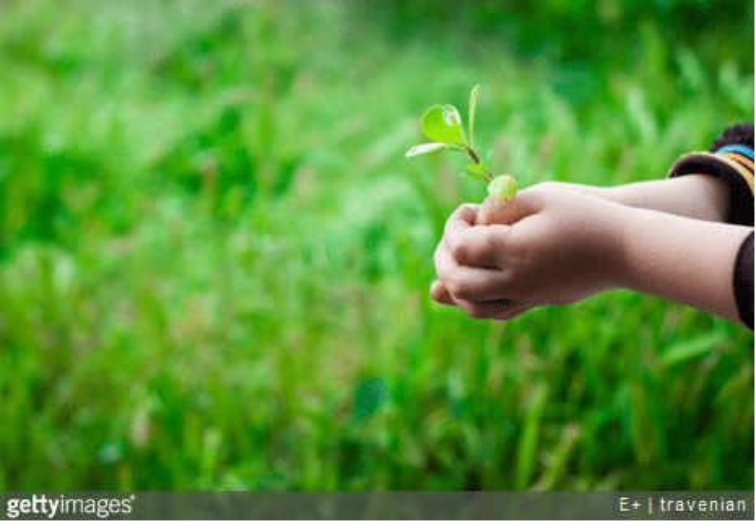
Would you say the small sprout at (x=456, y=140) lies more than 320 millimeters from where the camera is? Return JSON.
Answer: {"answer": true}
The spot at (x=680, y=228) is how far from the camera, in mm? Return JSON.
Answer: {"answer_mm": 551}
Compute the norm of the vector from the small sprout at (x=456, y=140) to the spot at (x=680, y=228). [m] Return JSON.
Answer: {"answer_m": 0.135}
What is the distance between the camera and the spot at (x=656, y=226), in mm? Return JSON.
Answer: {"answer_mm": 554}
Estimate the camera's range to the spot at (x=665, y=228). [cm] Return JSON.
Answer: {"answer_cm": 55.2}
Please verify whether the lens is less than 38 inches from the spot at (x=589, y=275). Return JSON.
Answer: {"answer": true}
